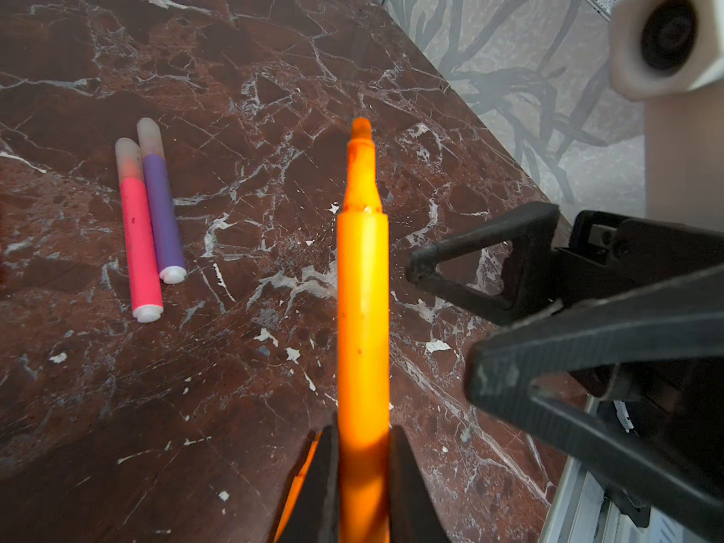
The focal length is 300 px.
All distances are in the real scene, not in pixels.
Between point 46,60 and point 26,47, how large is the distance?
15 mm

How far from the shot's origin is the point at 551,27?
50.2 centimetres

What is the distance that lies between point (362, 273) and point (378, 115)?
1.279 ft

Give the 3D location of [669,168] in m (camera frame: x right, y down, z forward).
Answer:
(0.114, -0.036, 0.111)

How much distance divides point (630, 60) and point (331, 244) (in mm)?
220

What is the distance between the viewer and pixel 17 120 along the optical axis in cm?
21.5

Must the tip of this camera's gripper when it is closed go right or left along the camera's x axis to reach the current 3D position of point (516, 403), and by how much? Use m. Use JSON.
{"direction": "right", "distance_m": 0.038}

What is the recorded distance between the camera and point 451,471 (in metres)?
0.231

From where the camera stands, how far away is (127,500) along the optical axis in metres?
0.155

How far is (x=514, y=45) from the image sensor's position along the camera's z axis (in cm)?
54.6

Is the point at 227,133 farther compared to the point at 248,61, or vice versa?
the point at 248,61

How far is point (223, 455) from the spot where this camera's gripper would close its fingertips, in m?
0.127

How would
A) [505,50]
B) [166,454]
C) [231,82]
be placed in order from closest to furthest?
[166,454] < [231,82] < [505,50]

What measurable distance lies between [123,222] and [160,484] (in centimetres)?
15.8

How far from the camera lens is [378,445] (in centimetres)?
7.7

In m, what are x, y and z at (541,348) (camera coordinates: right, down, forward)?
(0.042, 0.017, 0.071)

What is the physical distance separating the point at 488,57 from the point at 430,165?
1.094ft

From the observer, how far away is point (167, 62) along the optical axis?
29.8 centimetres

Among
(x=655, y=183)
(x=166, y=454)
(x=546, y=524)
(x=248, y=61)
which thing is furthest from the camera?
(x=248, y=61)

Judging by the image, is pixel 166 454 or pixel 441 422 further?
pixel 441 422

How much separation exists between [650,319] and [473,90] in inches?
26.69

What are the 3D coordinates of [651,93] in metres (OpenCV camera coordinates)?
(0.096, -0.055, 0.099)

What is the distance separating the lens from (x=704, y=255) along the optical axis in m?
0.090

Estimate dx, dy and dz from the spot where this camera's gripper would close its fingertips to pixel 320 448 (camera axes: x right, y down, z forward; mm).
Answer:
(-10, -11, -22)

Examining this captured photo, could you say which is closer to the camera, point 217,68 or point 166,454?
point 166,454

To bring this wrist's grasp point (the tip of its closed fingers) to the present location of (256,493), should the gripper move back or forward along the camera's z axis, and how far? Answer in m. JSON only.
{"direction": "forward", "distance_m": 0.083}

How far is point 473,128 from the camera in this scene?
530 mm
